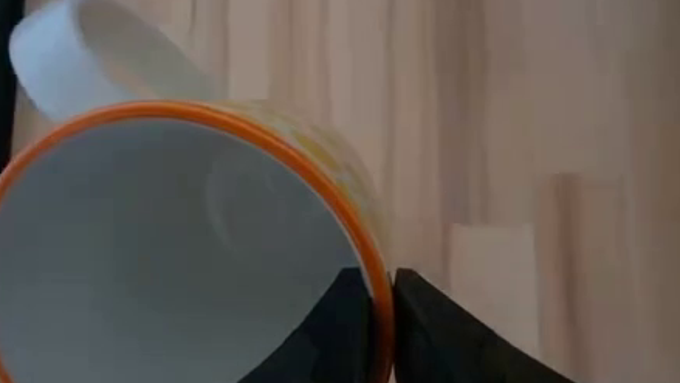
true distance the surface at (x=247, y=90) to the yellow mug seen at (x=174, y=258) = 161 millimeters
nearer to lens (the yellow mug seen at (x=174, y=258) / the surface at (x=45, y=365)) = The surface at (x=45, y=365)
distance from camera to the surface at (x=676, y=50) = 260 millimeters
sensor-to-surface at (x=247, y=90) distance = 285 millimeters
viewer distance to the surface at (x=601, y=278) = 244 millimeters
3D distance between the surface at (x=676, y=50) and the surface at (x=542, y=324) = 158 millimeters
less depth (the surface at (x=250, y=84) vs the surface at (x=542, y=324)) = The surface at (x=542, y=324)
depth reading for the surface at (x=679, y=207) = 246 millimeters
